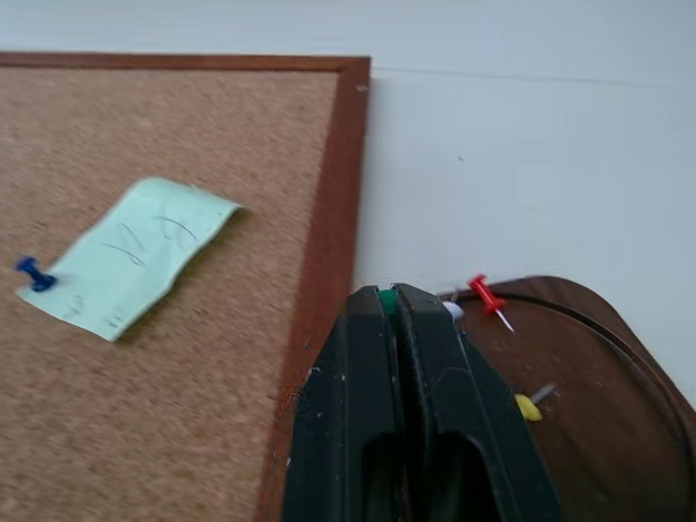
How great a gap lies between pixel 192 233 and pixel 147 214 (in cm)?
2.4

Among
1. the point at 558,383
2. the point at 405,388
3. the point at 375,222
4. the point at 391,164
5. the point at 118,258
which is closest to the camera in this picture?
the point at 405,388

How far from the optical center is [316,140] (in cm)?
21.3

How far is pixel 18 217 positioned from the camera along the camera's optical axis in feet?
0.576

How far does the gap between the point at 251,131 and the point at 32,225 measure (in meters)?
0.104

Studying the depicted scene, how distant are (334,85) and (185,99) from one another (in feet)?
0.278

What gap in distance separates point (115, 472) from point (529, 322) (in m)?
0.129

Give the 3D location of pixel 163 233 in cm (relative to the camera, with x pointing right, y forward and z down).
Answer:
(-7.2, 16.7, -1.1)

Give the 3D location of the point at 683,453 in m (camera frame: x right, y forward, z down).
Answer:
(0.090, 0.117, 0.052)

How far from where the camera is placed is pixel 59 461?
0.113m

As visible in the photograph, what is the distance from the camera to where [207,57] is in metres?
0.273

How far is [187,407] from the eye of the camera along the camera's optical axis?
0.123 metres

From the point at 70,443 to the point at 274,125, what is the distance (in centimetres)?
16.4

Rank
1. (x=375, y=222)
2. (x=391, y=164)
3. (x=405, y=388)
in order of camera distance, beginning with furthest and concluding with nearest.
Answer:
1. (x=391, y=164)
2. (x=375, y=222)
3. (x=405, y=388)

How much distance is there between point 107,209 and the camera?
0.179 m

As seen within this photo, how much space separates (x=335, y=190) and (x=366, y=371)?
12.5cm

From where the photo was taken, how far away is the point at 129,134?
0.712 ft

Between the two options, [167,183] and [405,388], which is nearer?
[405,388]

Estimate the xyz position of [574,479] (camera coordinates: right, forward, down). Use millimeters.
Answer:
(59, 114, 57)

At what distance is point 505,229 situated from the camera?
0.186 m

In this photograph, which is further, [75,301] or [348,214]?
[348,214]

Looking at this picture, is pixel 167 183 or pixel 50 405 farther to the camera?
pixel 167 183

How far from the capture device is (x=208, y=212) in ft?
0.568
